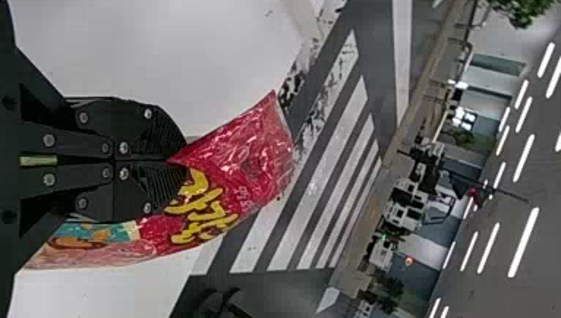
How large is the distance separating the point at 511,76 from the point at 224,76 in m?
15.568

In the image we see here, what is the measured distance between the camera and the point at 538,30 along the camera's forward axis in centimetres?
969.7

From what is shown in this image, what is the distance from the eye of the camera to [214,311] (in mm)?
2382

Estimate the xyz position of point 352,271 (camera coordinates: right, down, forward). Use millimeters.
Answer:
(1540, 2424, 6794)

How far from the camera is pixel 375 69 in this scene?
3.713m

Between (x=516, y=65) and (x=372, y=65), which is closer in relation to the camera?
(x=372, y=65)

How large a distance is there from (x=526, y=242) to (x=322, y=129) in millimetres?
4491

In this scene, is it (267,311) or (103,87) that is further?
(267,311)

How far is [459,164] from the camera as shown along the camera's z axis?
44.235 ft

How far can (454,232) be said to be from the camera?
511.00 inches

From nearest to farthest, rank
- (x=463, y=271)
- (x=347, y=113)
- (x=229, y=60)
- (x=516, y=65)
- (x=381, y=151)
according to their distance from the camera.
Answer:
(x=229, y=60) < (x=347, y=113) < (x=381, y=151) < (x=463, y=271) < (x=516, y=65)

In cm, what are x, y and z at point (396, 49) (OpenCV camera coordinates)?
(151.3, -143.8, 411.7)

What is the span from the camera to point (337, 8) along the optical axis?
2352mm

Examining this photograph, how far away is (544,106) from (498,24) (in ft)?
13.734

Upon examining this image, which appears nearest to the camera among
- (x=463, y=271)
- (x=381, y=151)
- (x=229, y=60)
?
(x=229, y=60)

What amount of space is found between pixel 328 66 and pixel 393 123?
360.1 centimetres

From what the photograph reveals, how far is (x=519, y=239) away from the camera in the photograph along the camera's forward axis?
5.528 m

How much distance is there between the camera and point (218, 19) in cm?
44.9

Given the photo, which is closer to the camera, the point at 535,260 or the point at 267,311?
the point at 267,311

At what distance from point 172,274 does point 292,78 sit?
1.810m

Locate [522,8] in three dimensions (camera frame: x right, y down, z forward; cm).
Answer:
(499.4, -312.3, 642.4)

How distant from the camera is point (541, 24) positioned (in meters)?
9.449

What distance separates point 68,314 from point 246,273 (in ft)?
8.023
